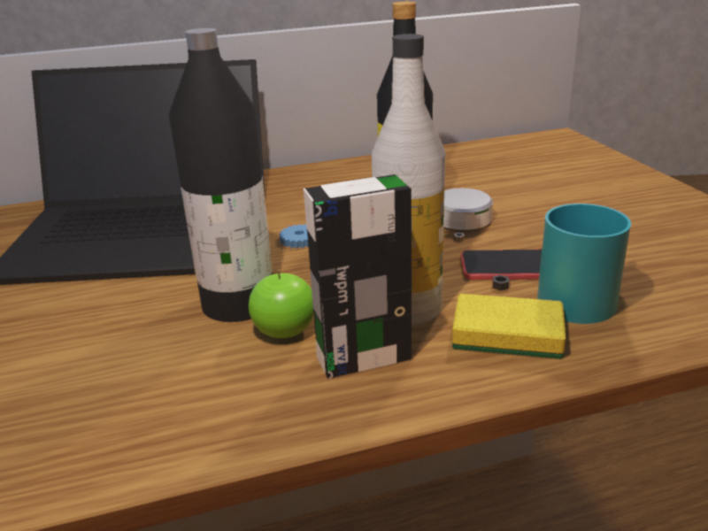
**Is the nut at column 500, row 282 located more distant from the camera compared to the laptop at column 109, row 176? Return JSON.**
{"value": false}

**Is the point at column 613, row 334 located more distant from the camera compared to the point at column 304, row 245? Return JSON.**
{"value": false}

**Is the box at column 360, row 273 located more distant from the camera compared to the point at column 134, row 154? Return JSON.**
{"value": false}

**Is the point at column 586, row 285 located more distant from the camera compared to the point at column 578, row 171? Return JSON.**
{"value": false}

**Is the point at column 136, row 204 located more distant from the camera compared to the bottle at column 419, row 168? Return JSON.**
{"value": true}

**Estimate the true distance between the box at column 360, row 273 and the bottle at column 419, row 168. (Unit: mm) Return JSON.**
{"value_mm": 125}

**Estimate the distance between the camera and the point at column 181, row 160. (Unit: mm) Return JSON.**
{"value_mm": 695}

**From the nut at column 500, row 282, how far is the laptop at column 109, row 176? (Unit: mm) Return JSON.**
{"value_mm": 637}

